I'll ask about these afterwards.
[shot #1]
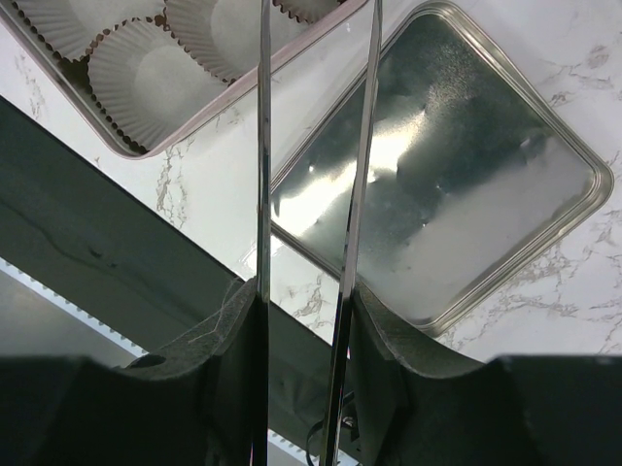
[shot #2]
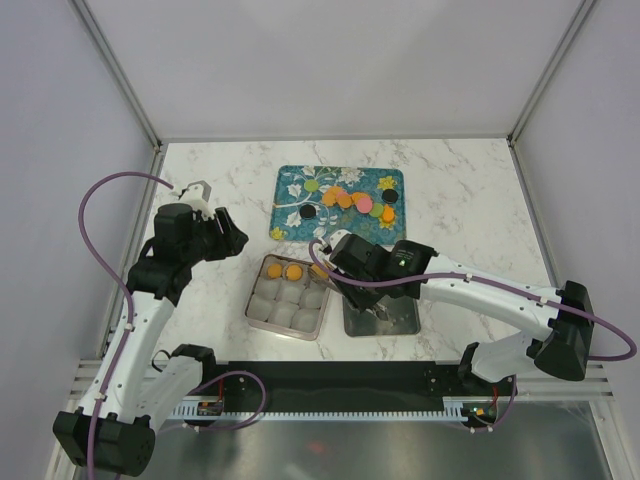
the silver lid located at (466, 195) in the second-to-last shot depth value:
0.28 m
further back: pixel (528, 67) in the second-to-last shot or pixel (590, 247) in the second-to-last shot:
pixel (590, 247) in the second-to-last shot
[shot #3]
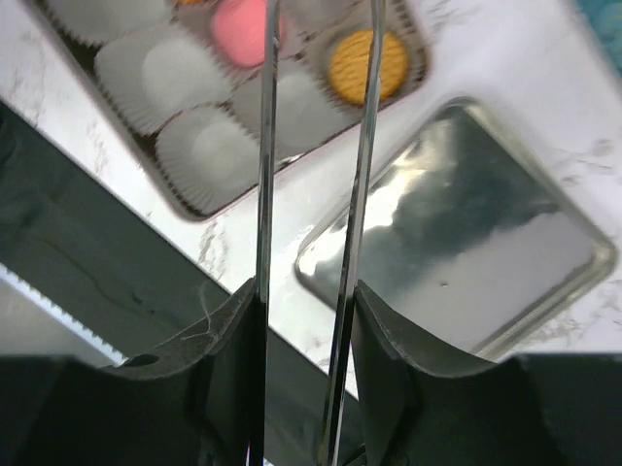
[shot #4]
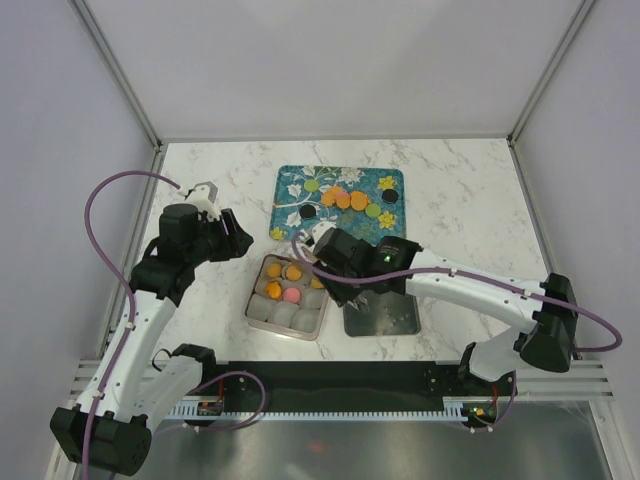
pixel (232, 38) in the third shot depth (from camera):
0.24 m
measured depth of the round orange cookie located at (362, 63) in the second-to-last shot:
0.24 m
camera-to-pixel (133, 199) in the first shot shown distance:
0.29 m
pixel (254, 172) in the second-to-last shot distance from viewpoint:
0.28 m
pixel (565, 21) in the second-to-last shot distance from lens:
0.25 m
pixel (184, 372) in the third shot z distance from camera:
0.06 m
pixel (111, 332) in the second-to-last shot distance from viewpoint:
0.33 m
